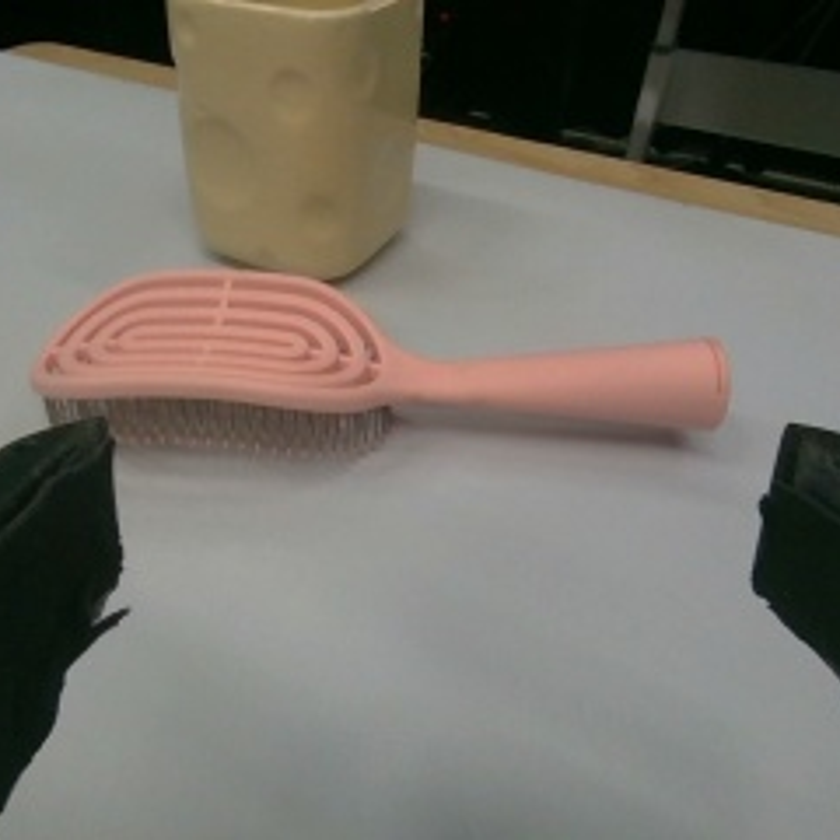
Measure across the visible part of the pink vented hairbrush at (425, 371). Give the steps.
Physical span ≈ 21.8 cm
Endpoints: (48, 348), (729, 391)
Apparent span = √((729 − 48)² + (391 − 348)²) = 682 px
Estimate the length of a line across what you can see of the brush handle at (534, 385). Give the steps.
Physical span ≈ 10.4 cm
Endpoints: (393, 385), (729, 385)
Apparent span = 729 − 393 = 336 px
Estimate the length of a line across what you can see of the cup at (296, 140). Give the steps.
Physical span ≈ 9.8 cm
Endpoints: (183, 140), (414, 140)
Apparent span = 414 − 183 = 231 px
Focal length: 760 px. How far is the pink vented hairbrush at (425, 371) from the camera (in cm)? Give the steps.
Distance = focal length × physical span / apparent span = 760 × 21.8 / 682 = 24.3 cm
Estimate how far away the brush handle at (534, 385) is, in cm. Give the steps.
Distance = focal length × physical span / apparent span = 760 × 10.4 / 336 = 23.5 cm
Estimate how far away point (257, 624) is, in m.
0.20
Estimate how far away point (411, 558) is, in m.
0.22
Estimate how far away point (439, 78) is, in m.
1.93
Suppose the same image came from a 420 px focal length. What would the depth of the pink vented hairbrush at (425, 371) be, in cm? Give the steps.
Distance = focal length × physical span / apparent span = 420 × 21.8 / 682 = 13.4 cm
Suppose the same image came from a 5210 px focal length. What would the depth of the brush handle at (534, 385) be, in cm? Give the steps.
Distance = focal length × physical span / apparent span = 5210 × 10.4 / 336 = 161.3 cm
